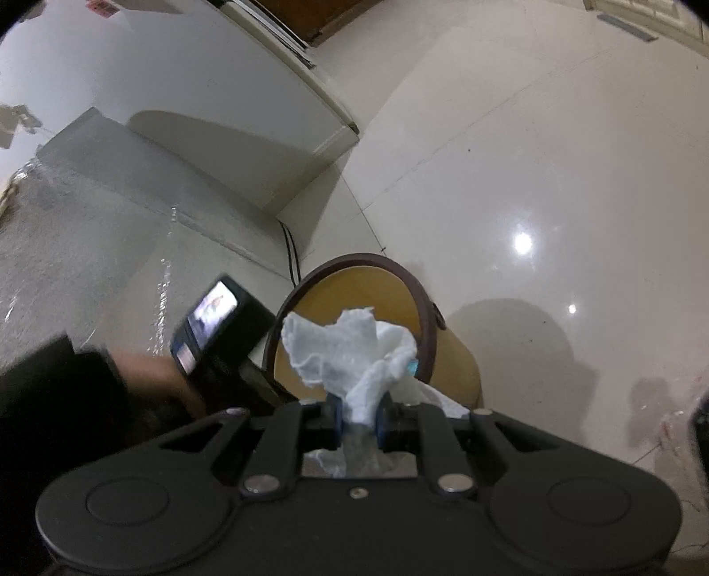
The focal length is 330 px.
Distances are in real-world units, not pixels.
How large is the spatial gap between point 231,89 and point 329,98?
305 mm

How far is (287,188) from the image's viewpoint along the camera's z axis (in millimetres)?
1033

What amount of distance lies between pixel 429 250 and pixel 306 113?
595mm

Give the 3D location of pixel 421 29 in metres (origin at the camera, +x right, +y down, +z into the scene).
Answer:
(0.277, -1.308, 1.116)

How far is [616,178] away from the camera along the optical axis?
458 millimetres

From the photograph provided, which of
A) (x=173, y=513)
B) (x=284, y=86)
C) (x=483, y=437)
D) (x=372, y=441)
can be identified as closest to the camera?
(x=173, y=513)

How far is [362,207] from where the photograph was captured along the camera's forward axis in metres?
0.840

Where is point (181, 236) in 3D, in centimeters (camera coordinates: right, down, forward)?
(-36.2, -14.4, 57.9)

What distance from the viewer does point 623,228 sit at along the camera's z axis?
16.98 inches

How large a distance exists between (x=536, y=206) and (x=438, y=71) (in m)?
0.709

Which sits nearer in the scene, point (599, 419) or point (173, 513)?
point (173, 513)

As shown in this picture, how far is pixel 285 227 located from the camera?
1.001 meters

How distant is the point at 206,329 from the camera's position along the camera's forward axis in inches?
8.51

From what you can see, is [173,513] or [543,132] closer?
[173,513]

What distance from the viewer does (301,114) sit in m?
0.865

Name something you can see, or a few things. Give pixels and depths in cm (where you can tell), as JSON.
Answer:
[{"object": "tan bin", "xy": [461, 359]}, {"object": "crumpled white paper tissue", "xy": [350, 355], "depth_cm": 12.4}, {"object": "glossy pale floor", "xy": [531, 177], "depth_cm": 57.4}, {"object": "grey cabinet", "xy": [88, 213], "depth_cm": 39.3}, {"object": "lit screen", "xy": [212, 324], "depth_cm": 21.5}]

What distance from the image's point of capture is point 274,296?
2.401ft

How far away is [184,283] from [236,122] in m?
0.581
